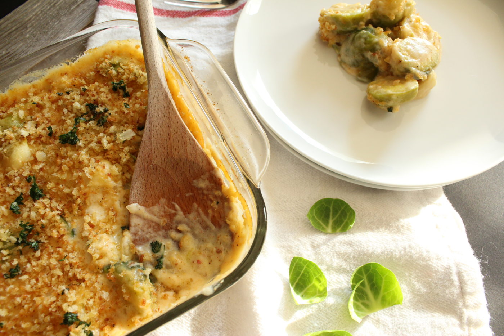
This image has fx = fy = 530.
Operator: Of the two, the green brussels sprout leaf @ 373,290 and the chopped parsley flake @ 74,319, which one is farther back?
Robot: The green brussels sprout leaf is further.
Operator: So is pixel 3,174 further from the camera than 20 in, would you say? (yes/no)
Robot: no
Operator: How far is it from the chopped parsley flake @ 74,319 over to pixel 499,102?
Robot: I get 13.9 in.
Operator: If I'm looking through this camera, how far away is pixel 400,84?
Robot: I'd estimate 15.7 in.
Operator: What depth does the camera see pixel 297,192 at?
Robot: Depth: 15.6 in.
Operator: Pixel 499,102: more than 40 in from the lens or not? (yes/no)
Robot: no
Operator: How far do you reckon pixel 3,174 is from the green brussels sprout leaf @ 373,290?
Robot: Estimated: 9.9 in.
